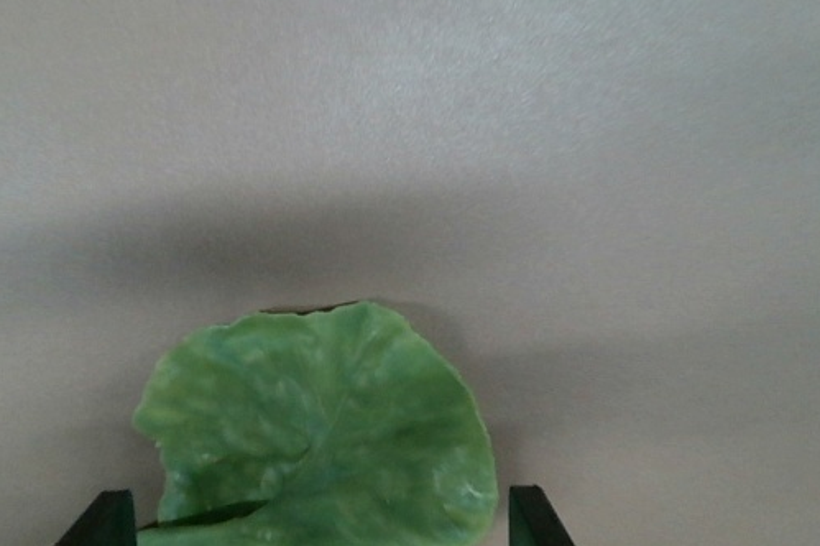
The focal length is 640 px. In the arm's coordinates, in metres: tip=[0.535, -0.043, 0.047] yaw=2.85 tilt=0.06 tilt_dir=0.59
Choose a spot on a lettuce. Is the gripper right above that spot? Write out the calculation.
Lettuce: at (322, 479)
Spot straight below the gripper: (331, 454)
Error right in the picture ≈ -0.003 m
Error up in the picture ≈ -0.008 m
Picture right, in the arm's axes = (cos(yaw), sin(yaw)) = (cos(2.85), sin(2.85)) = (-0.958, 0.287)
Picture up, in the arm's axes = (-sin(yaw), cos(yaw)) = (-0.287, -0.958)
Move = error right · picture right + error up · picture up = -0.003 · (-0.958, 0.287) + (-0.008) · (-0.287, -0.958) = (0.005, 0.007) m
Goal = tip + move = (0.535, -0.043) + (0.005, 0.007) = (0.540, -0.036) m
Length of the move = √(0.005² + 0.007²) = 0.009 m
Lined up (within 0.02 m)? 0.009 < 0.02, so yes
